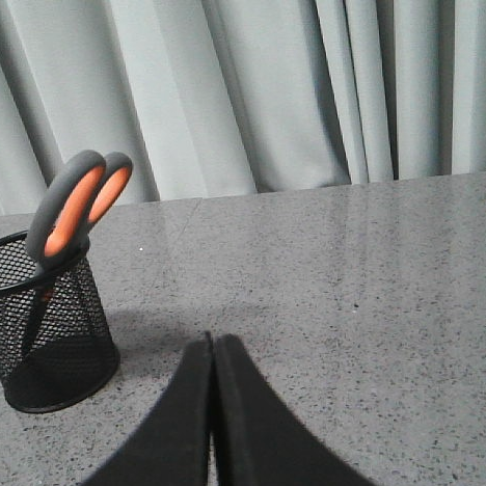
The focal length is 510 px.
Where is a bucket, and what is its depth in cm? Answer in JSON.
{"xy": [34, 323], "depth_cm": 30.9}
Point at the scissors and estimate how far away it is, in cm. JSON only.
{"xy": [77, 209], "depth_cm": 27.9}
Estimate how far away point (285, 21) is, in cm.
57.6
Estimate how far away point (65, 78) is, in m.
0.626
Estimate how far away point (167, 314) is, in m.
0.418
